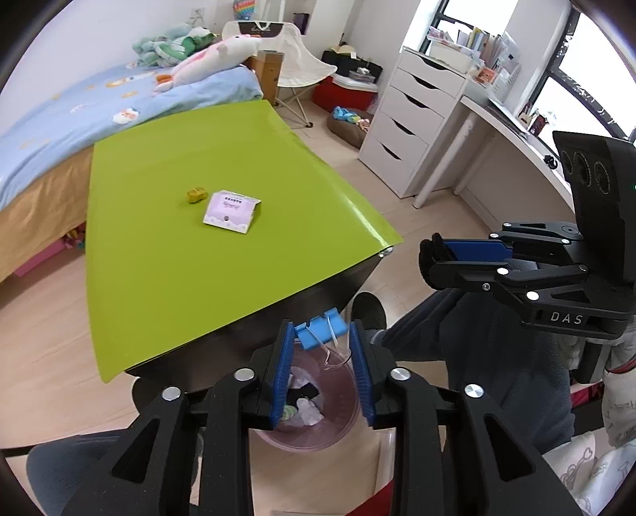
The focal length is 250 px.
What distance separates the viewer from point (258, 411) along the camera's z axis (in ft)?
0.212

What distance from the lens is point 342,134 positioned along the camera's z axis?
131.6 cm

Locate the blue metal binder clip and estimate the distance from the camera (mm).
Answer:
(321, 328), 124 mm

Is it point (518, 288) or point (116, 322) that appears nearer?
point (518, 288)

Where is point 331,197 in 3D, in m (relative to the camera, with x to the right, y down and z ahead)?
(0.018, -0.119, 0.396)

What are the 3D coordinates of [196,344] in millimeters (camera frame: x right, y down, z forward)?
(-135, 82, 232)

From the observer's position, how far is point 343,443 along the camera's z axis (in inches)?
20.04

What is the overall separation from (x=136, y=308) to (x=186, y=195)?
189 millimetres

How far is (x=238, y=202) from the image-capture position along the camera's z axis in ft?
1.011

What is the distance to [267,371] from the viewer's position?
81 mm

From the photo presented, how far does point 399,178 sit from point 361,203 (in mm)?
799

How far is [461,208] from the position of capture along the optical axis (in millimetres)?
1270

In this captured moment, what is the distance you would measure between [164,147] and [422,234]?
101.0cm

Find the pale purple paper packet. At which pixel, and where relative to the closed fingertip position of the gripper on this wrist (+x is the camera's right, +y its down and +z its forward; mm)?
(231, 211), offset (-119, -111, 175)

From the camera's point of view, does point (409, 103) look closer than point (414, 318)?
No

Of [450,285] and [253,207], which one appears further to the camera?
[253,207]

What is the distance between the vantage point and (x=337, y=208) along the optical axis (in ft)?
1.259

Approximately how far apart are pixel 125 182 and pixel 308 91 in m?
1.751

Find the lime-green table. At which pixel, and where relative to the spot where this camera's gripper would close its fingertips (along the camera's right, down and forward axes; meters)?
(191, 278), offset (-0.151, -0.024, 0.127)

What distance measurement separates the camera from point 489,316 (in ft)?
0.814

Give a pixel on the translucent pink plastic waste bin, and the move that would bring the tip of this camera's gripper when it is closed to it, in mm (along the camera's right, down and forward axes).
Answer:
(342, 431), offset (37, 245, 223)
